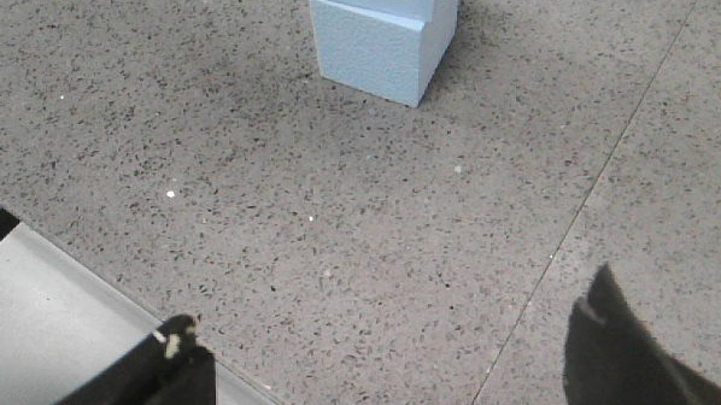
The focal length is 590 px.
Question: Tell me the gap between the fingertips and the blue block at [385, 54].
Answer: 209 millimeters

